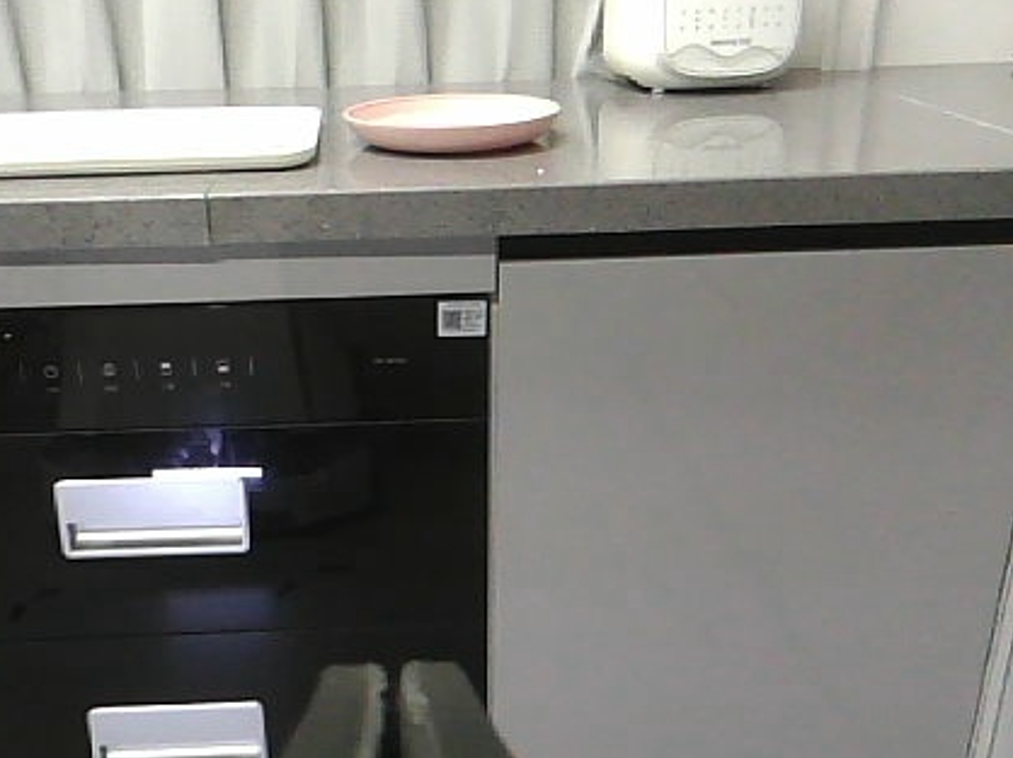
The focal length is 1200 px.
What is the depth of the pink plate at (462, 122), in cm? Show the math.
True size ≈ 17.9 cm
Opposite edges: (347, 122), (551, 122)
Size in pixels = 551 - 347 = 204 px
Depth = focal length * true size / size in pixels = 1200 * 17.9 / 204 = 105.3 cm
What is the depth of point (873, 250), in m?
0.966
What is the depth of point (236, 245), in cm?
95.4
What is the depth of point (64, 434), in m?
1.027
